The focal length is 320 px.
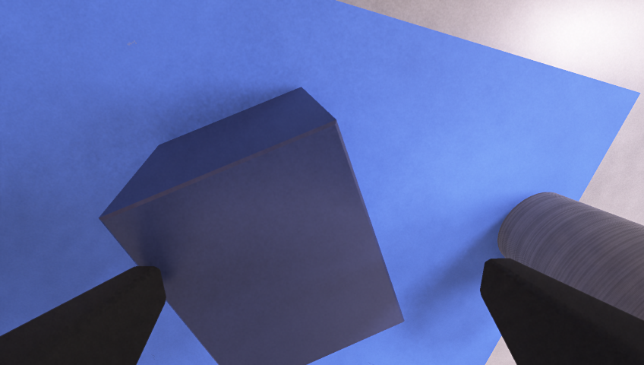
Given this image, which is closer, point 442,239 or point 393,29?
point 393,29

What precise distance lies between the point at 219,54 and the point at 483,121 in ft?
0.402

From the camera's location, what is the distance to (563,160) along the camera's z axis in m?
0.176

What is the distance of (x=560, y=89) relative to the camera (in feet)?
0.518

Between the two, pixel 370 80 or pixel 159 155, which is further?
pixel 370 80

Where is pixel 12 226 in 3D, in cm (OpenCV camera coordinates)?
(-12.5, 1.8, 13.1)

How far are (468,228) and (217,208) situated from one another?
149 mm

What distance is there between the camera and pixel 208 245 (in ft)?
0.280

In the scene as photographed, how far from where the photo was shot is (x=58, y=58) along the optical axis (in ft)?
0.367

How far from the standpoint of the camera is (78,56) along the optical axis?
0.370ft

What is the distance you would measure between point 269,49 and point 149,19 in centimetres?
4.2

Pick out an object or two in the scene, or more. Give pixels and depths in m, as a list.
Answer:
- cup (579, 248): 0.143 m
- box (260, 236): 0.087 m

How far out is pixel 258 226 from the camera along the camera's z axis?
0.282 ft

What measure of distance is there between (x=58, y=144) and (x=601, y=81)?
244mm

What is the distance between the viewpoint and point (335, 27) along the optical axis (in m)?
0.126

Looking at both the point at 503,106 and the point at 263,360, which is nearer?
the point at 263,360

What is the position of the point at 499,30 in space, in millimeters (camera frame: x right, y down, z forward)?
(77, -67, 142)

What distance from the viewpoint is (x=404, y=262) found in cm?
18.3
